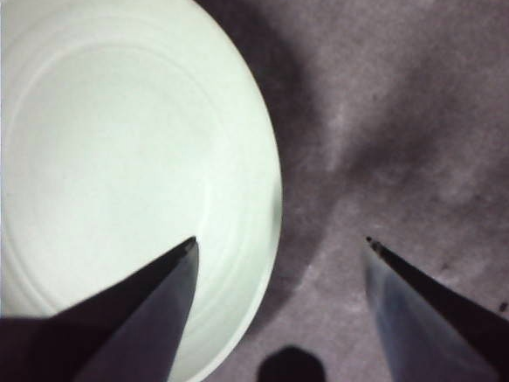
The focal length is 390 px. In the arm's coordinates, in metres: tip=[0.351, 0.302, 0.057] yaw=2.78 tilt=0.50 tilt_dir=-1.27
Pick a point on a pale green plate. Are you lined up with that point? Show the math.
Pale green plate: at (113, 155)
Going straight down, the gripper lands at: (314, 231)
Error right in the picture ≈ -0.106 m
Error up in the picture ≈ 0.034 m
Picture right, in the arm's axes = (cos(yaw), sin(yaw)) = (cos(2.78), sin(2.78)) = (-0.935, 0.354)
Picture up, in the arm's axes = (-sin(yaw), cos(yaw)) = (-0.354, -0.935)
Move = error right · picture right + error up · picture up = -0.106 · (-0.935, 0.354) + 0.034 · (-0.354, -0.935) = (0.087, -0.069) m
Goal = tip + move = (0.351, 0.302) + (0.087, -0.069) = (0.438, 0.233) m
Length of the move = √(0.087² + (-0.069)²) = 0.111 m
Lined up (within 0.02 m)? 0.111 ≥ 0.02, so no
